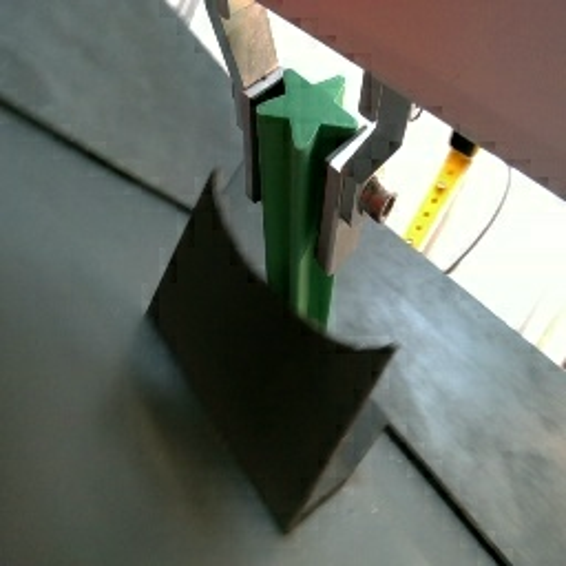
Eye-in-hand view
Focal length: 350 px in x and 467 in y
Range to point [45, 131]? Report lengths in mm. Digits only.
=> 313
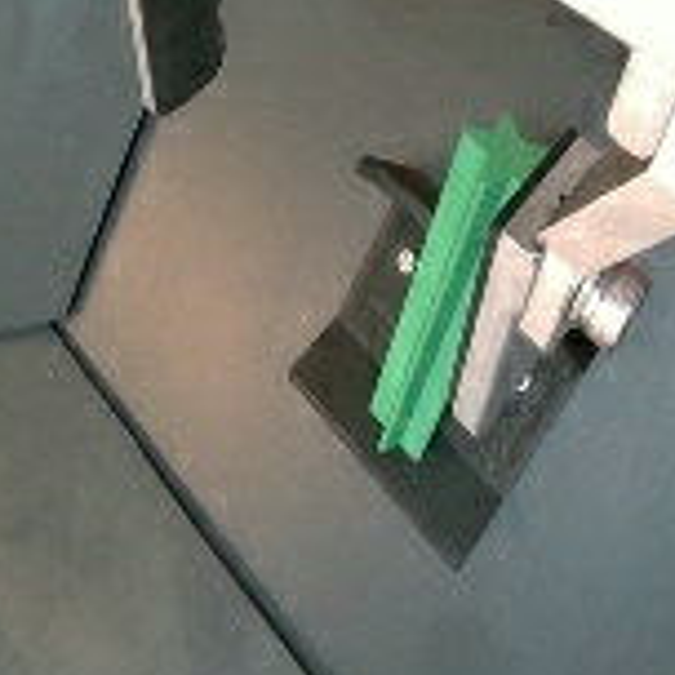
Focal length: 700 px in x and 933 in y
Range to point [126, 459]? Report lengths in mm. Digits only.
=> 471
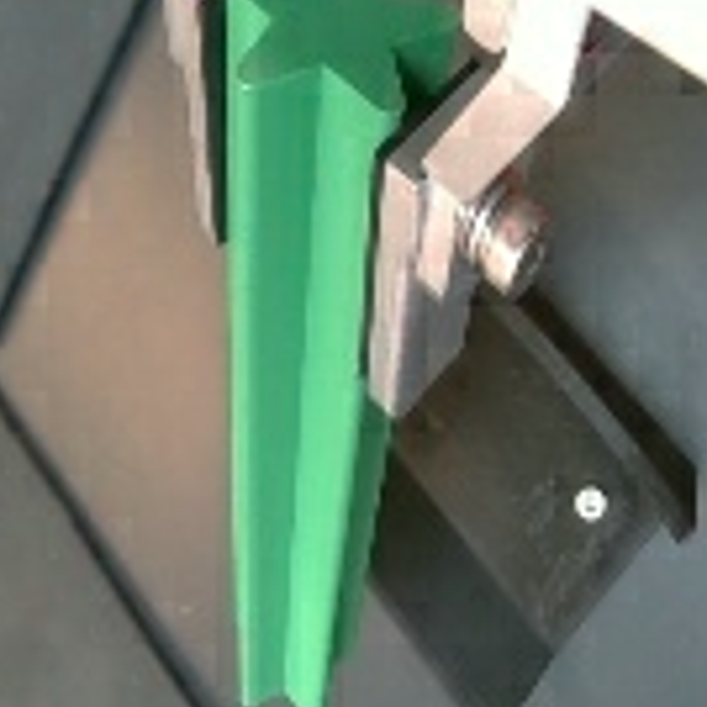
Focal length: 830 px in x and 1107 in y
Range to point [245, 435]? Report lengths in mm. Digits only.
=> 159
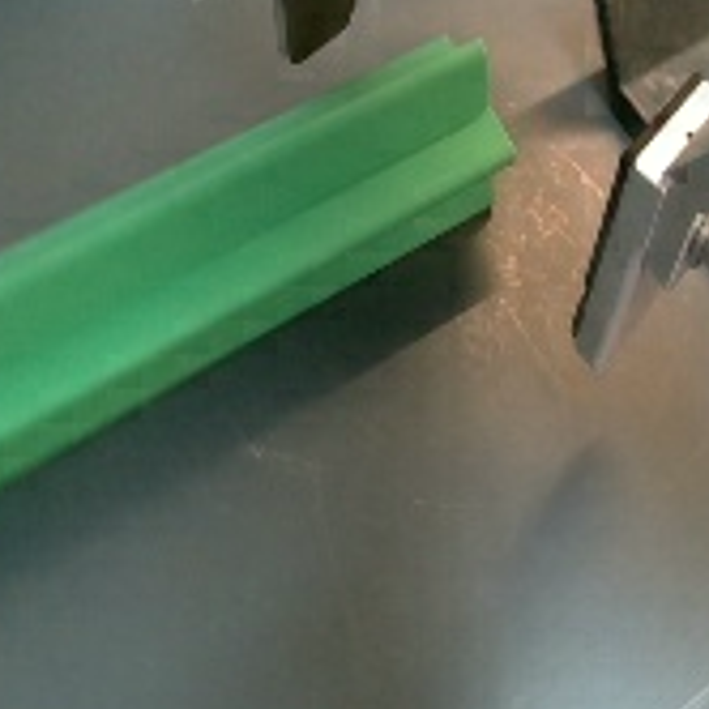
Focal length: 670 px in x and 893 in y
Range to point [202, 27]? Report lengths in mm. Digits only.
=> 205
